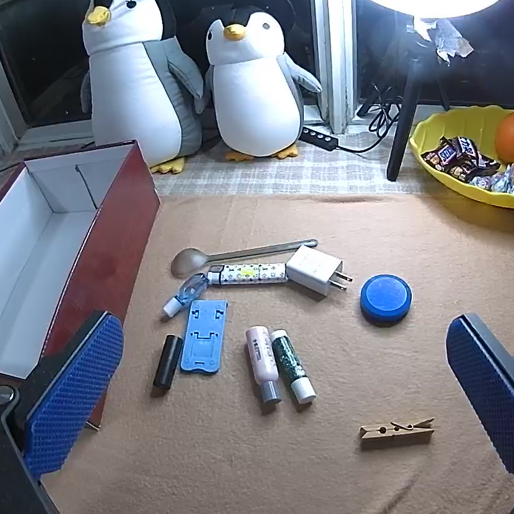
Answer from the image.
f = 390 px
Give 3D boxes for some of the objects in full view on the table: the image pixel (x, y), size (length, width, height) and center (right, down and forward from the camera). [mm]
1. blue round container: [385, 299], [48, 46, 15], [123, 44, 361] mm
2. white power adapter: [319, 271], [58, 36, 24], [62, 18, 389] mm

